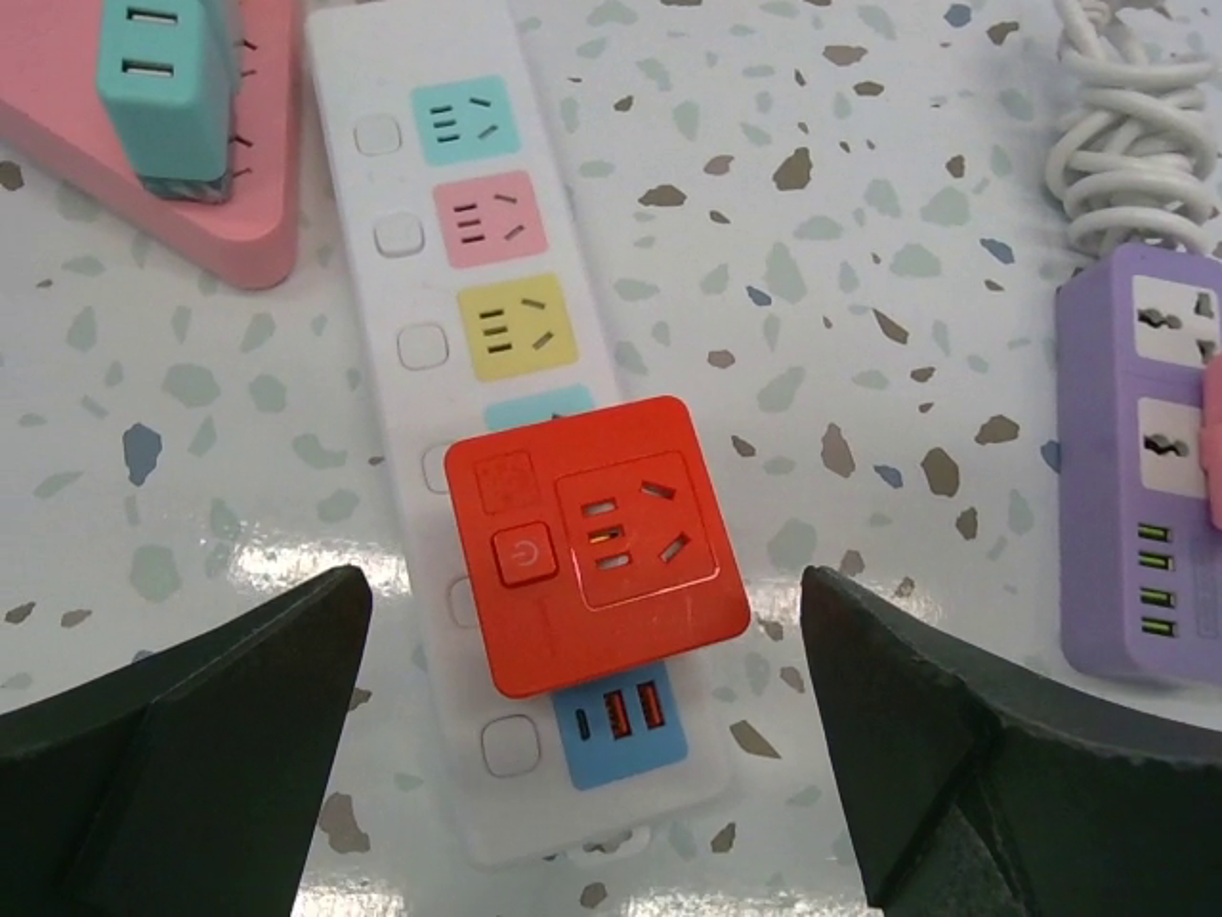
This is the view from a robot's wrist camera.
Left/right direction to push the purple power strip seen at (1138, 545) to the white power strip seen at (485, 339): left.
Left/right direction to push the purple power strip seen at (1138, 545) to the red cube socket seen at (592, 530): left.
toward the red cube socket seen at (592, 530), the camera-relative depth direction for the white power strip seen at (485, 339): closer
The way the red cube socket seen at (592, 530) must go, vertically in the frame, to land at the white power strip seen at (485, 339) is up.
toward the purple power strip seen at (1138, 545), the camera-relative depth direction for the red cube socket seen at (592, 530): farther
